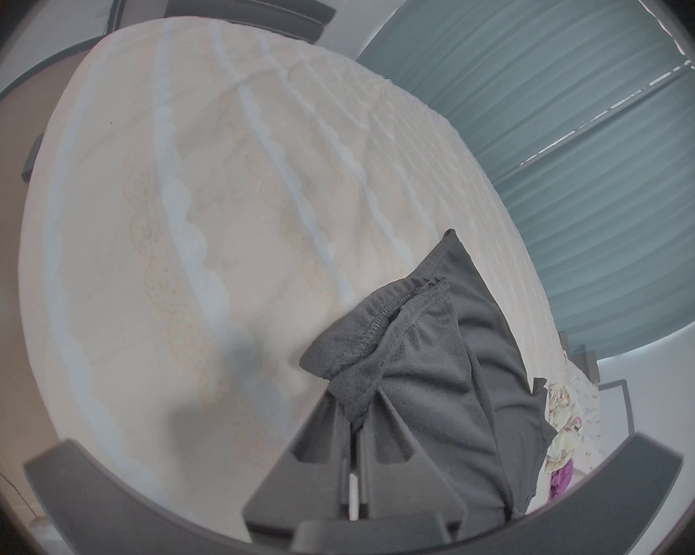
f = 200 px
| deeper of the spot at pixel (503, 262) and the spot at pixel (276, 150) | spot at pixel (503, 262) |
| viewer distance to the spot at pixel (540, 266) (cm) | 111 |
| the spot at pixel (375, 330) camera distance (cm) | 13 |
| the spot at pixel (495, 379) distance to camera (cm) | 21 |
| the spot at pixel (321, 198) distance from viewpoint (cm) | 15 |
